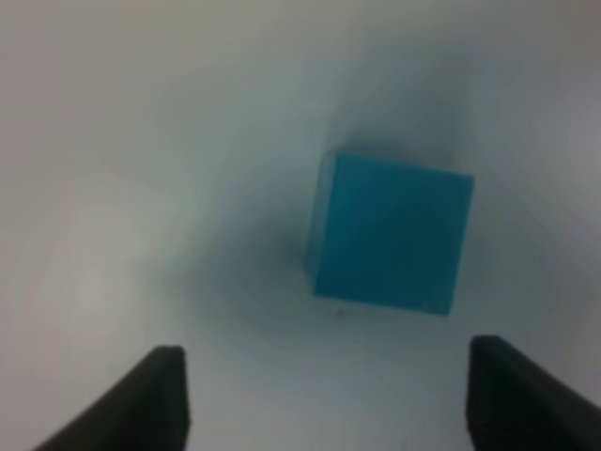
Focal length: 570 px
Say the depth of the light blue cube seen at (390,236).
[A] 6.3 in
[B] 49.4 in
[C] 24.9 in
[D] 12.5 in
A

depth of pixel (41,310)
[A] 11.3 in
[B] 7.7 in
B

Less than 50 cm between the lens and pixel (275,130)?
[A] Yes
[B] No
A

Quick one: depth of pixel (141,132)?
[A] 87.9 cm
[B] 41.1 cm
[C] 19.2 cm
C

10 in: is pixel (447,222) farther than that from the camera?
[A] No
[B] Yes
A

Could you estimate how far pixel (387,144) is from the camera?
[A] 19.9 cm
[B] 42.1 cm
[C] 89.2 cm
A

